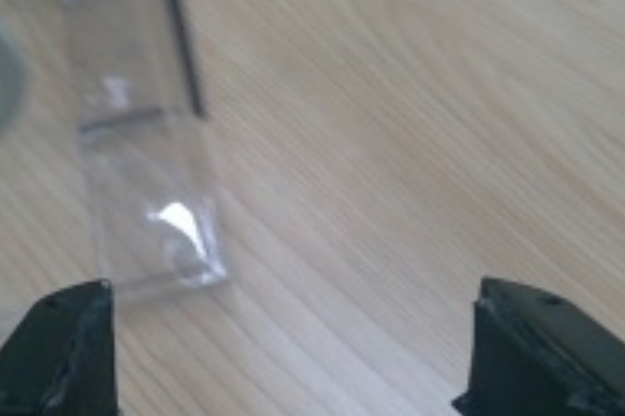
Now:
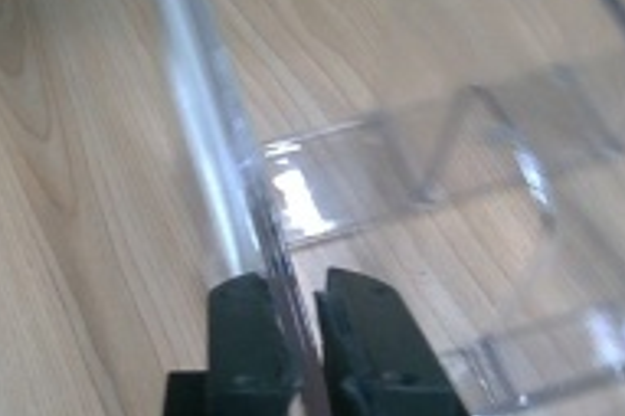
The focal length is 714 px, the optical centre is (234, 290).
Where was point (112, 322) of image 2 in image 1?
out of view
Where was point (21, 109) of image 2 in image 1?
out of view
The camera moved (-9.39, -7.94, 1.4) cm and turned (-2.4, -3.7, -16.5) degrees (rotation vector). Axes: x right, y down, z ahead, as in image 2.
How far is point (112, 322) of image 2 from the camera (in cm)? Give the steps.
Match in image 1: out of view, so can't triangulate
Estimated depth ~ 25.1 cm
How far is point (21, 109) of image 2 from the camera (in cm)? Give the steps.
Match in image 1: out of view, so can't triangulate
Estimated depth ~ 29.6 cm
